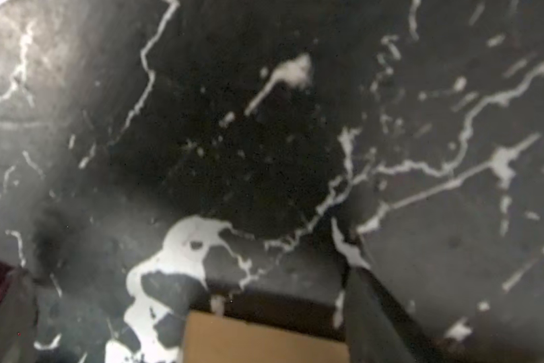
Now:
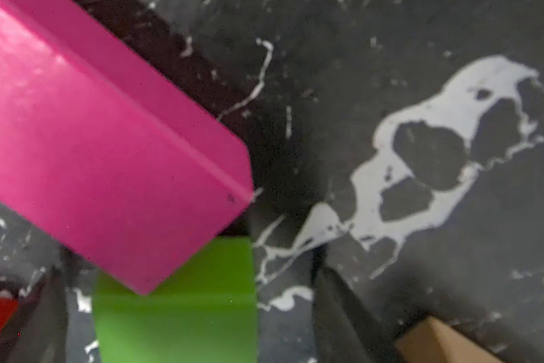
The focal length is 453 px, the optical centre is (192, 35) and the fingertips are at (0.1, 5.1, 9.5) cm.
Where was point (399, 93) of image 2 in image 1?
[130, 253]
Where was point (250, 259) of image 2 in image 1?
out of view
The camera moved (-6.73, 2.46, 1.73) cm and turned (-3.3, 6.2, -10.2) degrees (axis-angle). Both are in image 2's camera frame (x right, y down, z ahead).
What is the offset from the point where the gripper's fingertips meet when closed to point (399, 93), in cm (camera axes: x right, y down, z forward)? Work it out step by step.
Same point in image 1: (130, 253)
Lens distortion: small
With the camera's turn undone = (130, 253) rotated by (3.3, -6.2, 10.2) degrees = (46, 208)
Disparity in x = 46 − 399 = -353 px
Pixels from centre = 46 − 192 = -146 px
Depth = (focal length × move right − pixels from centre × move ahead) / disparity = (453 × (-6.73) − (-146) × 1.73) / (-353) = (-3048.69 − (-252.58)) / (-353) = -2796.11 / (-353) = 7.9 cm
Right of the camera = (x − centre x) × depth / focal length = (399 − 192) × 7.9 / 453 = 3.6 cm
Down from the camera = (y − centre y) × depth / focal length = (93 − 35) × 7.9 / 453 = 1.0 cm
From the fingertips = (right, down, depth) − fingertips = (3.6, 1.0, 7.9) − (0.1, 5.1, 9.5) = (3.5, -4.1, -1.6) cm
Between the fingers? no
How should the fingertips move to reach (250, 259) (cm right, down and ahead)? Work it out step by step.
Same point in image 1: out of view, so can't triangulate
Depth ≈ 8.7 cm
Right of the camera ≈ 1.1 cm
Down from the camera ≈ 4.0 cm
From the fingertips = (right, down, depth) − fingertips = (1.1, 4.0, 8.7) − (0.1, 5.1, 9.5) = (1.0, -1.1, -0.8) cm
Between the fingers? maybe
